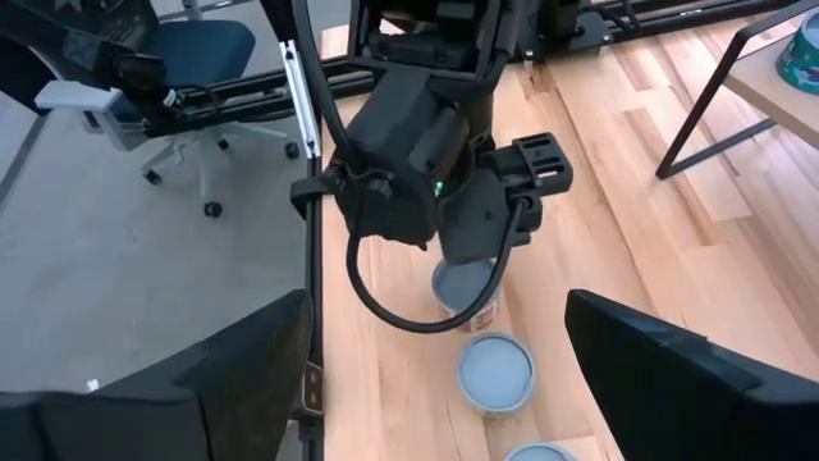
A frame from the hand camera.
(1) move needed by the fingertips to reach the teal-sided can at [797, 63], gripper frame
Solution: 293 mm to the right, 67 mm up and 251 mm forward, relative to the hand.
